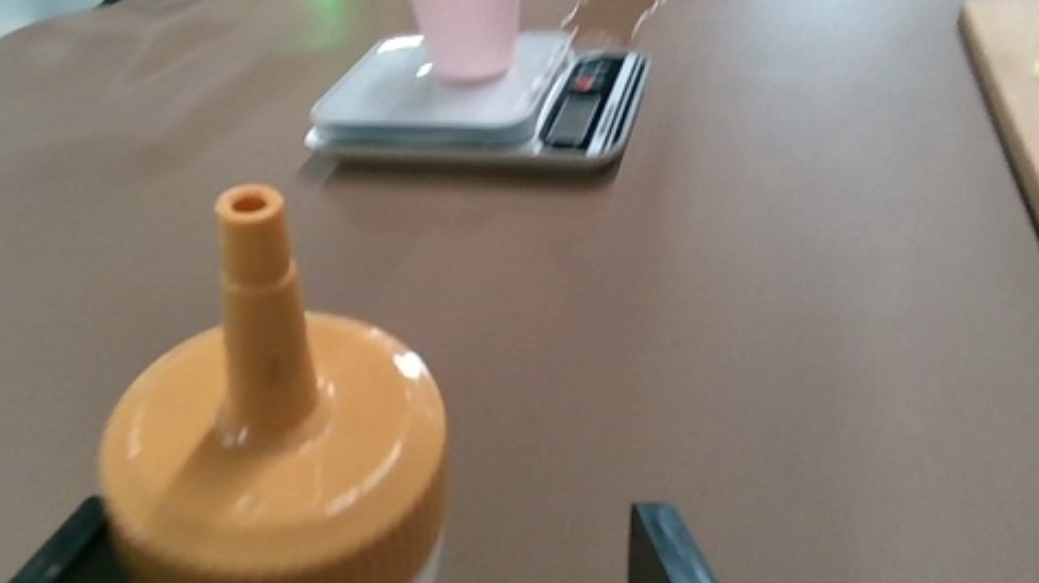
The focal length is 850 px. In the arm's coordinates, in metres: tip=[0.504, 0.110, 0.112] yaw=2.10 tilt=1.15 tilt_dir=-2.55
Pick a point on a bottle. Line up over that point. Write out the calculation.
Bottle: pixel (286, 492)
Spot straight below the gripper: below the picture
Offset right in the picture ~ 0.000 m
Offset up in the picture ~ -0.041 m (as if seen from straight overhead; perspective puts the point's pixel above the landing spot)
Picture right, in the arm's axes = (cos(yaw), sin(yaw)) = (cos(2.10), sin(2.10)) = (-0.505, 0.863)
Picture up, in the arm's axes = (-sin(yaw), cos(yaw)) = (-0.863, -0.505)
Move = offset right * picture right + offset up * picture up = 0.000 * (-0.505, 0.863) + (-0.041) * (-0.863, -0.505) = (0.035, 0.021) m
Target = tip + move = (0.504, 0.110) + (0.035, 0.021) = (0.539, 0.131) m
Length of the move = sqrt(0.035**2 + 0.021**2) = 0.041 m
Lined up before moving (within 0.02 m)? 0.041 >= 0.02, so no
